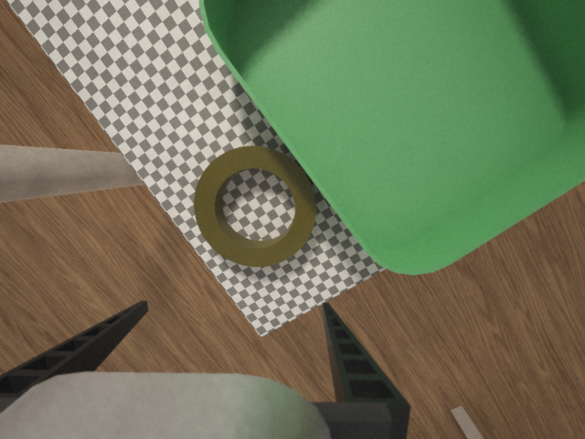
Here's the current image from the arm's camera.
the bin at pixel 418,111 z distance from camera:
9 inches.
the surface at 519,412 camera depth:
51 inches.
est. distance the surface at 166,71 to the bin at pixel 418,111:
9 inches.
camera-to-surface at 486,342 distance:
48 inches.
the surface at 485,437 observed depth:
53 inches.
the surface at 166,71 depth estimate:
9 inches.
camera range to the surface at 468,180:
9 inches.
